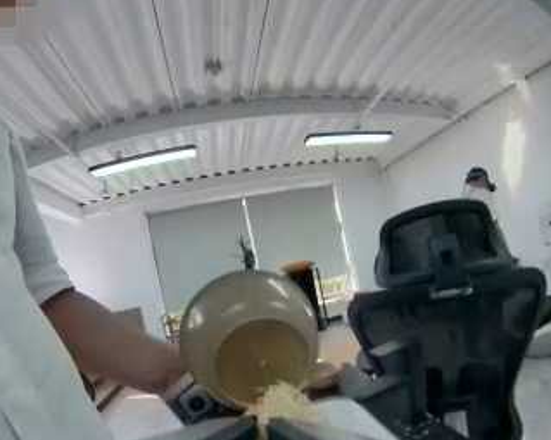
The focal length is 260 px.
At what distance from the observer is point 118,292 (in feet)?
12.217

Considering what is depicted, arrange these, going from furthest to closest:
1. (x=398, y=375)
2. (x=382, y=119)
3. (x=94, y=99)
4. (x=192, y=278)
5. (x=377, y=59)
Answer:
(x=192, y=278)
(x=382, y=119)
(x=377, y=59)
(x=94, y=99)
(x=398, y=375)

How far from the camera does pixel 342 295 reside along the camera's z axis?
4333 mm

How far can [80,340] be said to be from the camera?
0.258 metres

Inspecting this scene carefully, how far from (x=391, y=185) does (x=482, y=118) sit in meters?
1.978

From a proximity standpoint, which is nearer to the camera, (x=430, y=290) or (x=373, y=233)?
(x=430, y=290)

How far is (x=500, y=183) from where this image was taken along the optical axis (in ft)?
8.850

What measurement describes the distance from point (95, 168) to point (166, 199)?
1.662 meters

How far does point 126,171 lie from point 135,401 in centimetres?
301.5

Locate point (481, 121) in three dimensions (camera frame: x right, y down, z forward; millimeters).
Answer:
(2609, -1411, 2950)

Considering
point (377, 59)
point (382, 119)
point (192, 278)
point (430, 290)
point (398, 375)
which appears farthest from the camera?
point (192, 278)

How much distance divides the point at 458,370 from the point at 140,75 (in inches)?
106.73

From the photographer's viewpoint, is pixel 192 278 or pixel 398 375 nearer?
pixel 398 375

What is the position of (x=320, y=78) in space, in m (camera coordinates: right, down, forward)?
(0.453, -1.463, 2.643)

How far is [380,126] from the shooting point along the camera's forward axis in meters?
3.606

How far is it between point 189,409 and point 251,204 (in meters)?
4.276

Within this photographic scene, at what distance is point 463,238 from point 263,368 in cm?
61.2

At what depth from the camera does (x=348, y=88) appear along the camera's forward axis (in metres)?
2.881

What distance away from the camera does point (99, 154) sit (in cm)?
281.7

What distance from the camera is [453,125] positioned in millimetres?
3378

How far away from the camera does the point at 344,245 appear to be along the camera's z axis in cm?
453.2

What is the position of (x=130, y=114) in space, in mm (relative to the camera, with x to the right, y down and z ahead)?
(-1412, -1114, 2436)
